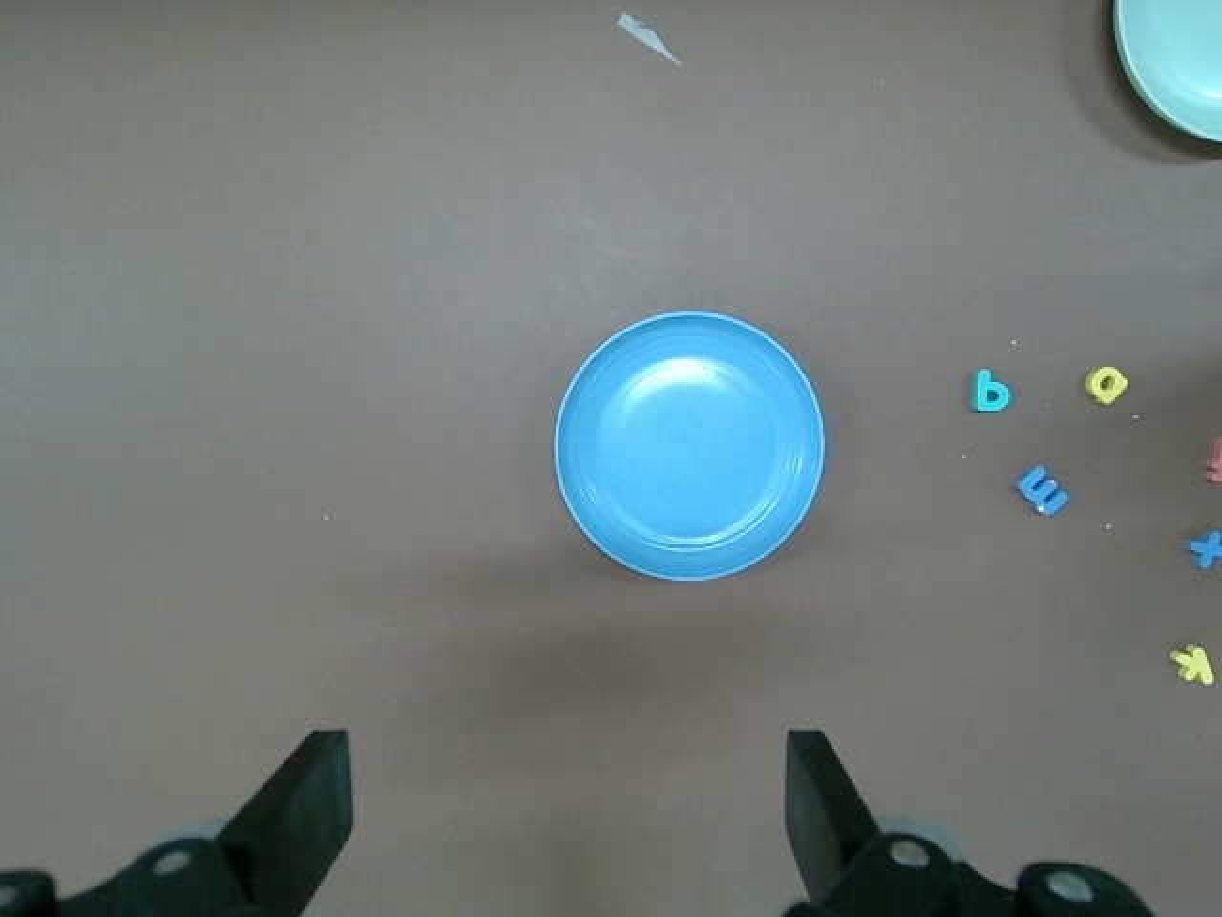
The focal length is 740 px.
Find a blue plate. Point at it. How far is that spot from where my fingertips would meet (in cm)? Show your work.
Where the fingertips would meet: at (570, 746), depth: about 16.4 cm
Blue plate: at (690, 425), depth: about 55.5 cm
Forward = object depth - fingertip depth = 55.5 - 16.4 = 39.1 cm
Right of the fingertips: about 6.5 cm
Down from the fingertips: about -9.4 cm
Total distance = sqrt(forward^2 + right^2 + down^2) = sqrt(39.1^2 + 6.5^2 + (-9.4)^2) = 40.7 cm
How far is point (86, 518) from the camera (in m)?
0.568
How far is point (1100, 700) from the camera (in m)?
0.591
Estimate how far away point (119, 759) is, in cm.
59.2
